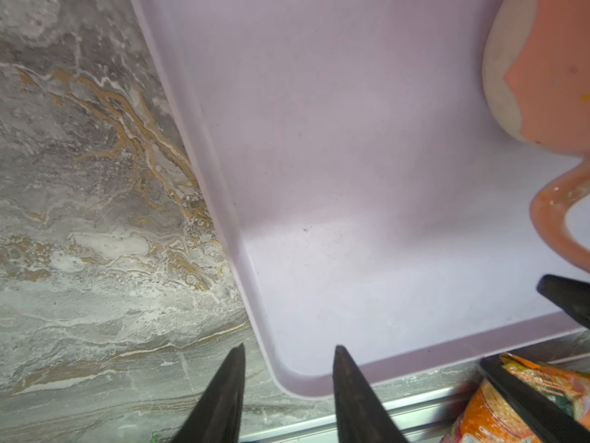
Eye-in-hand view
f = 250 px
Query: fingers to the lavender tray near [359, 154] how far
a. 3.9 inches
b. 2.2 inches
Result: a
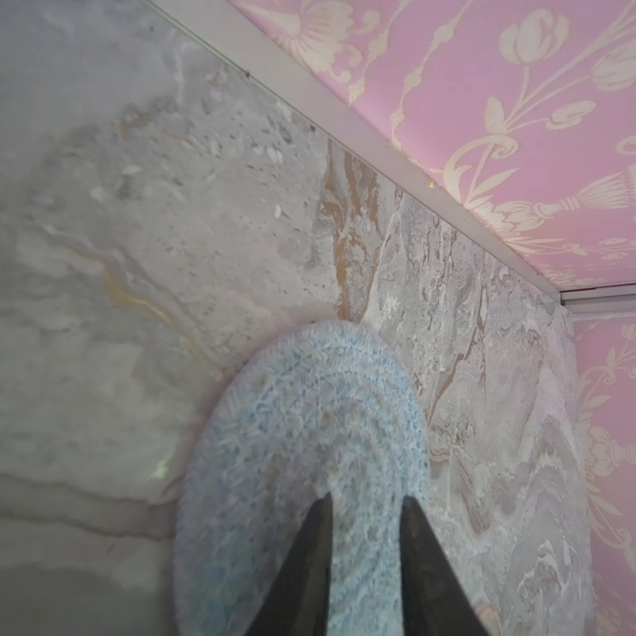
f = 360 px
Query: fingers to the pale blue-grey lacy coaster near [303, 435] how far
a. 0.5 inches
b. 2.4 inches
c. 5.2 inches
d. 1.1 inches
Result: d
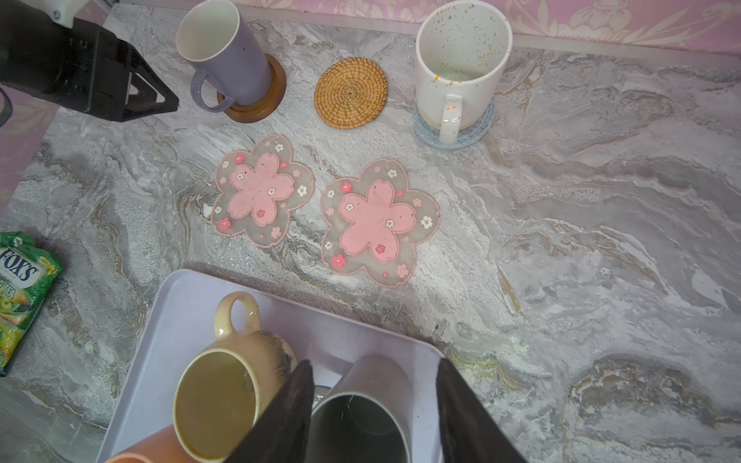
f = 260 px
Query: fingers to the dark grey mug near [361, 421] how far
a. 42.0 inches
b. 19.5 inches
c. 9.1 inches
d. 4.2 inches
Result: c
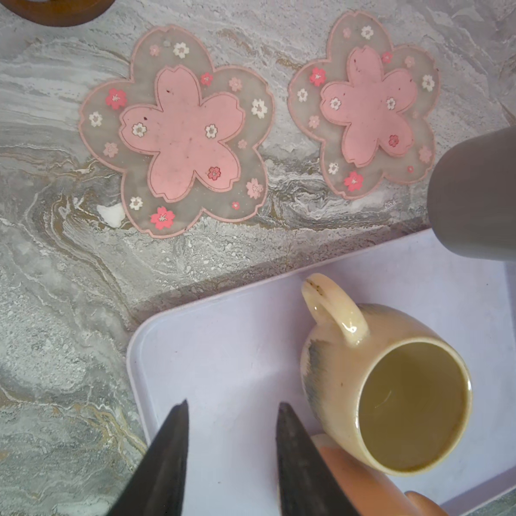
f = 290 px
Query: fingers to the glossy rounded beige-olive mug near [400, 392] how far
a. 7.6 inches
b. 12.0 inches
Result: a
